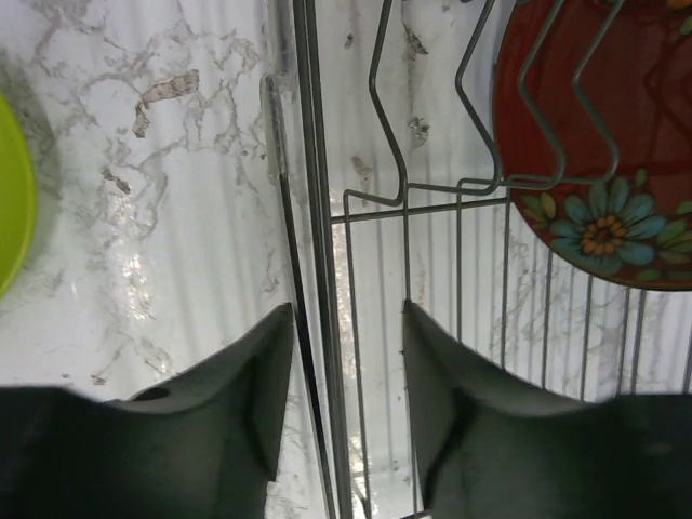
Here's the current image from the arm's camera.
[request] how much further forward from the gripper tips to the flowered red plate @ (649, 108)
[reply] 6.3 centimeters from the fingertips.
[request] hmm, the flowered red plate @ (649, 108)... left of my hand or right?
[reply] The answer is right.
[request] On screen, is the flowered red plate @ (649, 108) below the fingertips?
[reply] No.
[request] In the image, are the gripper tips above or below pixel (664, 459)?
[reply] The gripper tips appear above pixel (664, 459) in the image.
